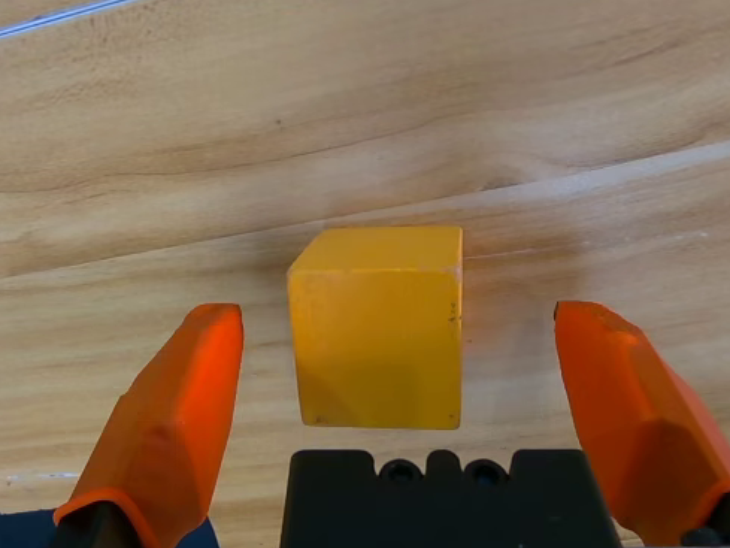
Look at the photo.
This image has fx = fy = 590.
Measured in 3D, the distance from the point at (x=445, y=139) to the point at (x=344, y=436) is 97 mm.
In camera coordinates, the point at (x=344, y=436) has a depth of 186 mm.
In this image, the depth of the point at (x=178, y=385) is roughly 109 mm.
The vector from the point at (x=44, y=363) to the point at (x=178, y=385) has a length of 111 mm.
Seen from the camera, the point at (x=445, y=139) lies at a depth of 153 mm.
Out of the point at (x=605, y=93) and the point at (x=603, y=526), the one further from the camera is the point at (x=605, y=93).
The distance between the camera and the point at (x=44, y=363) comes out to 194 mm.
